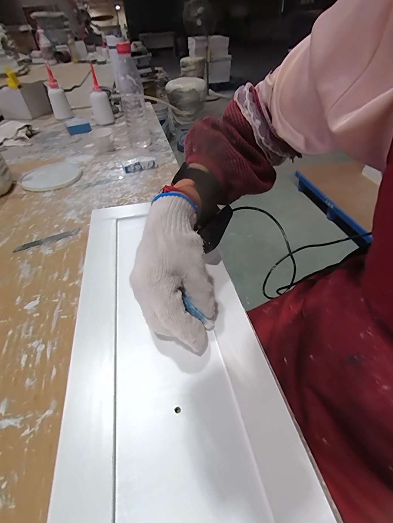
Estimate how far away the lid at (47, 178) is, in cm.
58.0
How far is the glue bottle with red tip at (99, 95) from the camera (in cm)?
87.2
